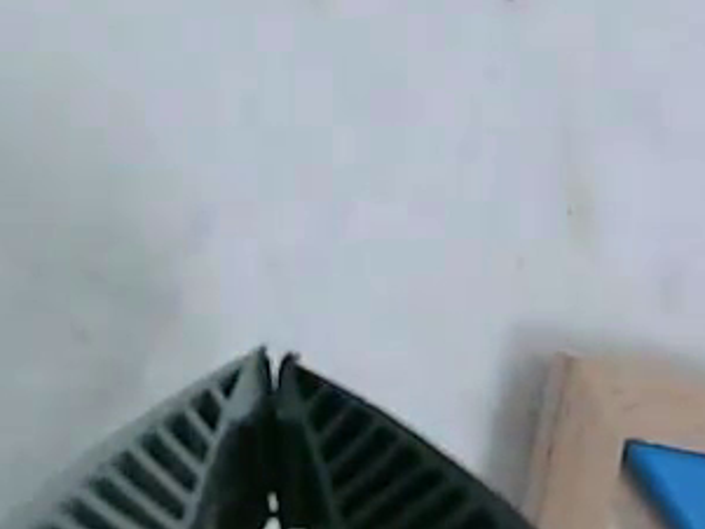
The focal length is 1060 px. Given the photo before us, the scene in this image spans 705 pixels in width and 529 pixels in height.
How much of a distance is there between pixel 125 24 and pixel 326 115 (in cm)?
3.2

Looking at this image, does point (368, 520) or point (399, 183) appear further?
point (399, 183)

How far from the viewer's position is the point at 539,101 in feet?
0.50

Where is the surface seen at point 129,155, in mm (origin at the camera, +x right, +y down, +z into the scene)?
(-32, -16, 150)

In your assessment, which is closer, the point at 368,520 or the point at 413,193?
the point at 368,520

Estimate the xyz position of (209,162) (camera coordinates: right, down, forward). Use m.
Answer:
(-0.020, -0.015, 0.150)

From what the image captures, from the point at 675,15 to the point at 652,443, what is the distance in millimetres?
61

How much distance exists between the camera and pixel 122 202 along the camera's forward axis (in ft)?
0.49

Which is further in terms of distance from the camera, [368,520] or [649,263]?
[649,263]

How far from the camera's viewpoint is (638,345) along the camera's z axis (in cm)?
15.3

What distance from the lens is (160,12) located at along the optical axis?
150mm

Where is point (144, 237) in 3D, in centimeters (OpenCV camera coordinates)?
(-3.0, -0.4, 15.0)

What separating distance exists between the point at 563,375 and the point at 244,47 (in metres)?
0.06

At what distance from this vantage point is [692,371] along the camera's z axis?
15.4cm

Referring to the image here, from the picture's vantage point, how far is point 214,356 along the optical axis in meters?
0.15

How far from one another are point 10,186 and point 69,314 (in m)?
0.02

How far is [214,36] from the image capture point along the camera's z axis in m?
0.15

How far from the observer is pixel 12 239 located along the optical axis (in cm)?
14.9

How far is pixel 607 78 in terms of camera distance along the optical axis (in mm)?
153

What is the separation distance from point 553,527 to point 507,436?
0.046 feet

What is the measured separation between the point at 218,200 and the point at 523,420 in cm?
5.4
